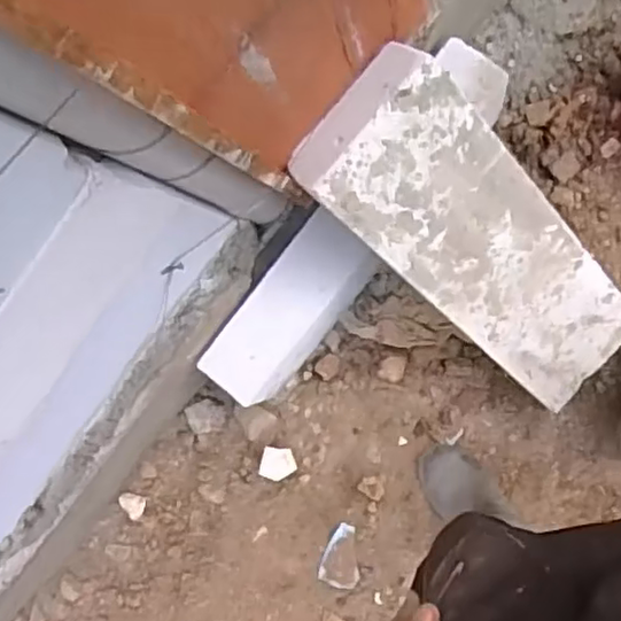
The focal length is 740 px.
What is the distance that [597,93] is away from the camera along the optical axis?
1224 mm

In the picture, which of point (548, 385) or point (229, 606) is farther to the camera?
point (229, 606)

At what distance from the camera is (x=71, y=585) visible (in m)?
1.33

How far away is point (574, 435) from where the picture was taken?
1.20m

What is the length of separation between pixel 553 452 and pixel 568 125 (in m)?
0.54

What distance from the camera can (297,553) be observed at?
1.26 metres

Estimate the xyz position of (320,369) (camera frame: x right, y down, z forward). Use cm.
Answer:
(1.8, 10.1, 126.7)

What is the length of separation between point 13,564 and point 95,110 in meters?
0.77

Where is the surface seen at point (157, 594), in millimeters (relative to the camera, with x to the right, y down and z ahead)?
(-270, 501, 1288)

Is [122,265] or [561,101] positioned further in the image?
[561,101]

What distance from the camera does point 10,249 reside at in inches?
22.74

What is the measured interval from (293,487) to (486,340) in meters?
0.43

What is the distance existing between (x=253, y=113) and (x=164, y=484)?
80.3 cm

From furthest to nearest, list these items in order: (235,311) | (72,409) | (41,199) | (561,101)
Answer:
(561,101) > (235,311) > (72,409) > (41,199)

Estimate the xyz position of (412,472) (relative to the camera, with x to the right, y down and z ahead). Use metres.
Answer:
(0.173, 0.274, 1.232)

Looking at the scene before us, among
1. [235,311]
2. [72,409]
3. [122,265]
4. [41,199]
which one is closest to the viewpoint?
[41,199]

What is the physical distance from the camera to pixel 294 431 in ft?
4.10

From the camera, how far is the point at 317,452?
1.25m

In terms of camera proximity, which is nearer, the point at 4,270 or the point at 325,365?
the point at 4,270

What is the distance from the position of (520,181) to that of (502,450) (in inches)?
19.93

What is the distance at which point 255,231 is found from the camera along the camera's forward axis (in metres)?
1.03

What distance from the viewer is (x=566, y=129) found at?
1202 mm

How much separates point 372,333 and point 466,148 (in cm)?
44.7
